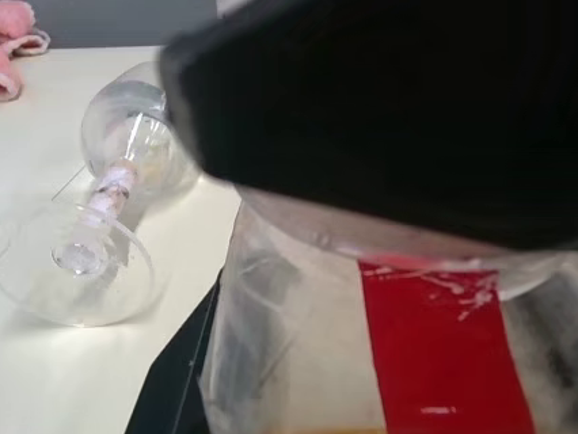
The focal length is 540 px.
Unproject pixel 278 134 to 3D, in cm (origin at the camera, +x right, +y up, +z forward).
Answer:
(-0.1, 1.0, 6.5)

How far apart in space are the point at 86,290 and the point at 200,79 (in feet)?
0.739

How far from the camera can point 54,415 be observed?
230 mm

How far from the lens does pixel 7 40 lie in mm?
633

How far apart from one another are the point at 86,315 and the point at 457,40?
249mm

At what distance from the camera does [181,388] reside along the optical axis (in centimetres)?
6.6

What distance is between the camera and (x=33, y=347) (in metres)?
0.263

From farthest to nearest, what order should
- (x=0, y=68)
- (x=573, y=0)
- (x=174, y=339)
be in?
1. (x=0, y=68)
2. (x=174, y=339)
3. (x=573, y=0)

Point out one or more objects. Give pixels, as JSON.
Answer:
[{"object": "red label strip", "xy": [448, 392]}]

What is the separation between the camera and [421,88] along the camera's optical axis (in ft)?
0.192

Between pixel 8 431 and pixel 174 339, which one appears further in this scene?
pixel 8 431

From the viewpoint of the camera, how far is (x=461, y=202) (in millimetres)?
67

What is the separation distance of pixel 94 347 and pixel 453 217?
9.02 inches

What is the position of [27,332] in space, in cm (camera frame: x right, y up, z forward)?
(-12.7, -5.7, 27.1)

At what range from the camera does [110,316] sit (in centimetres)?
26.8

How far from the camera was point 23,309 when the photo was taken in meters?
0.284

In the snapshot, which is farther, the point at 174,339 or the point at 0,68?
the point at 0,68

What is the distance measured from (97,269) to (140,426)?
0.698ft
